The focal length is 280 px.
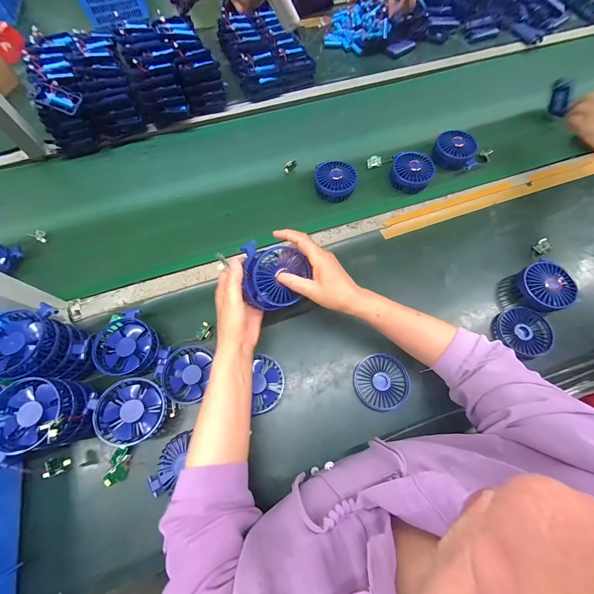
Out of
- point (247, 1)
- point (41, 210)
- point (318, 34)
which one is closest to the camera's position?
point (41, 210)

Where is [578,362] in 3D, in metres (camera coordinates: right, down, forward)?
(0.523, 0.122, 0.512)

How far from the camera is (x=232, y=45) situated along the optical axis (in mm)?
726

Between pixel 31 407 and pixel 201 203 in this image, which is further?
pixel 201 203

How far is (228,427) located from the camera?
0.350 m

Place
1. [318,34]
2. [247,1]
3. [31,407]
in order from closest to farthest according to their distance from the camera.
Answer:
[31,407] → [247,1] → [318,34]

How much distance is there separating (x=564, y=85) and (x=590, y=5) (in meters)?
0.593

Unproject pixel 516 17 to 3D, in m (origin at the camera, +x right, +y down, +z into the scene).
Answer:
(0.647, -0.824, 0.814)

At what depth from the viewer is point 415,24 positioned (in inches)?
32.54

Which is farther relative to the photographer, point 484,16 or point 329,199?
point 484,16

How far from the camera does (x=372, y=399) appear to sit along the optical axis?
0.449 metres

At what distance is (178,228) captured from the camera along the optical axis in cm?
70.2

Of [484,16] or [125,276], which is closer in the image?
[125,276]

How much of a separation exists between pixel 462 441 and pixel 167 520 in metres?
0.339

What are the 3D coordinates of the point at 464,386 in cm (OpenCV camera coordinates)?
(22.0, 11.8, 36.3)

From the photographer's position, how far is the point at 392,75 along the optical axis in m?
0.772

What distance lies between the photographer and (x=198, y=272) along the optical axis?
533 millimetres

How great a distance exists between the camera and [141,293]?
520mm

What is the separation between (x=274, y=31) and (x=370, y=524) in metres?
1.071

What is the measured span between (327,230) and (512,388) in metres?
0.393

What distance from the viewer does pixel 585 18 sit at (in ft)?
2.904

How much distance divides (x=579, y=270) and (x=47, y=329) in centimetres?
90.6

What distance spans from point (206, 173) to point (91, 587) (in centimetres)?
80.5
